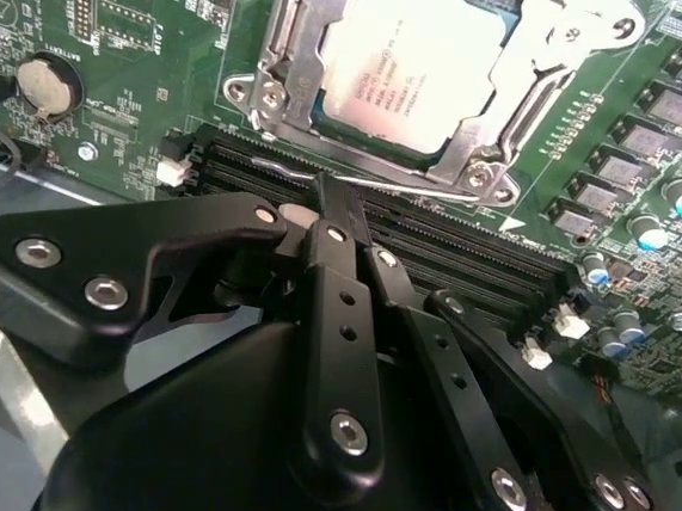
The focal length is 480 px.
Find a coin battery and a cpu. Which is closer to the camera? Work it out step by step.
Coin battery: at (48, 84), depth: about 16.4 cm
Cpu: at (415, 56), depth: about 13.1 cm
Compare the depths: 13.1 < 16.4
Closer: cpu
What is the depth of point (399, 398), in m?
0.086
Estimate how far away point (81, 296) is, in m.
0.069
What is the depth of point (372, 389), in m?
0.074
